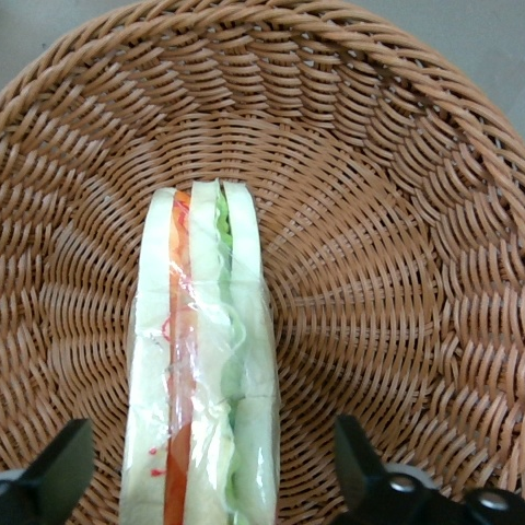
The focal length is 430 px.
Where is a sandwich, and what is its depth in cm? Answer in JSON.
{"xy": [203, 361], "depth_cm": 14.5}
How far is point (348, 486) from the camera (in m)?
0.127
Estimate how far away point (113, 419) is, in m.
0.239
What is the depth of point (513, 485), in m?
0.166
